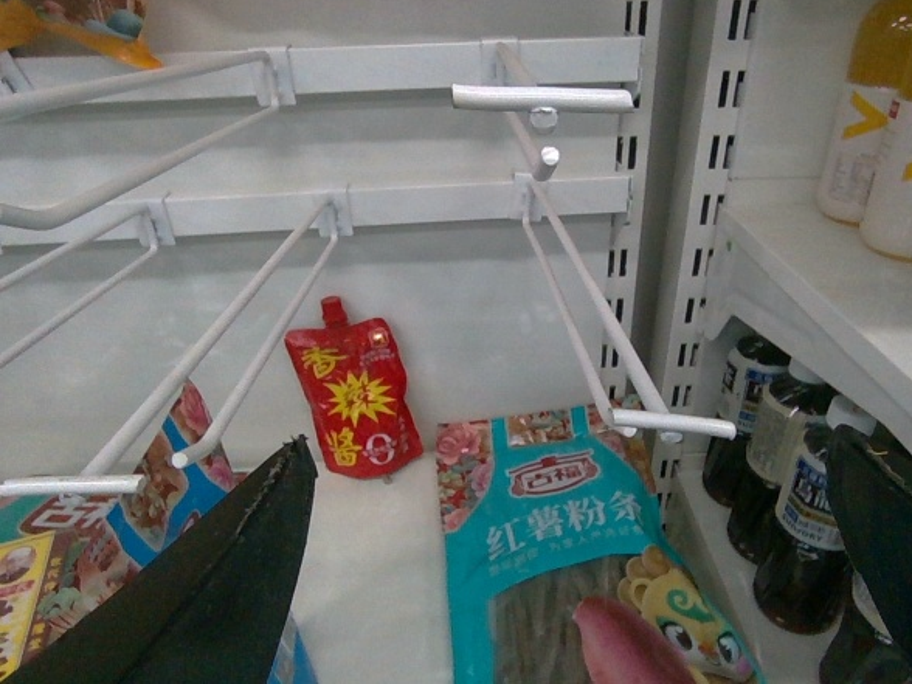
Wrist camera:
> Is the teal noodle packet at (582, 543) on the gripper's right or left side?
right
> In the gripper frame, how far must I translate up or down so I'm aligned with the teal noodle packet at (582, 543) (inches)? Just the number. Positive means up.
-11.6
> What is the depth value of the teal noodle packet at (582, 543) (inches)? Just the number.
17.9
